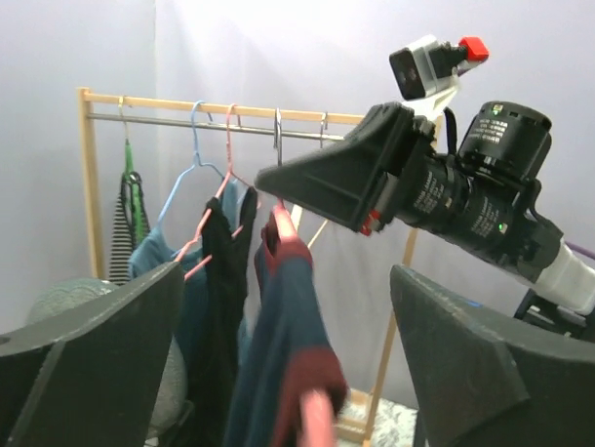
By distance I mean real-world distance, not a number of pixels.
distance from point (517,143) to point (15,173) is roughly 777 millimetres
distance from point (178,276) to point (251,150) is roughly 717 millimetres
distance from point (570,133) to point (268,80) is roughly 544 millimetres
Between point (268,80) and point (517,143), the more distant from the lens is point (268,80).
The z-distance from the camera to point (178,276) is 146 millimetres.
